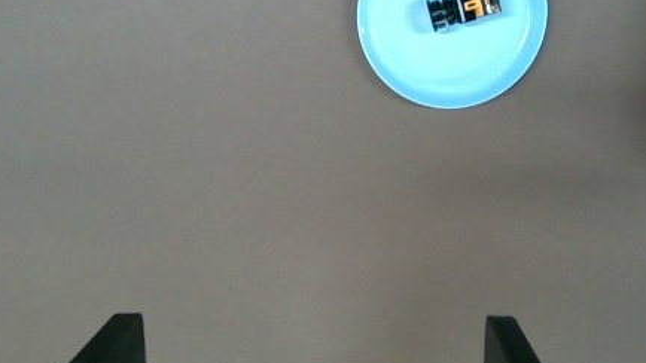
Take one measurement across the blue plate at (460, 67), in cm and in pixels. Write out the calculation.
True size ≈ 18.5 cm
Edge pixels: (357, 13), (547, 13)
Size in pixels = 547 - 357 = 190 px
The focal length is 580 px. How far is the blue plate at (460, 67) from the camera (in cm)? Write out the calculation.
Depth = focal length * true size / size in pixels = 580 * 18.5 / 190 = 56.5 cm
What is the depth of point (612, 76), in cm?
58.5
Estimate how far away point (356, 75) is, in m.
0.604
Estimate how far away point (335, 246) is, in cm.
64.5
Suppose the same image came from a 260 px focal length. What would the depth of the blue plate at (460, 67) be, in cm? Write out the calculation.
Depth = focal length * true size / size in pixels = 260 * 18.5 / 190 = 25.3 cm
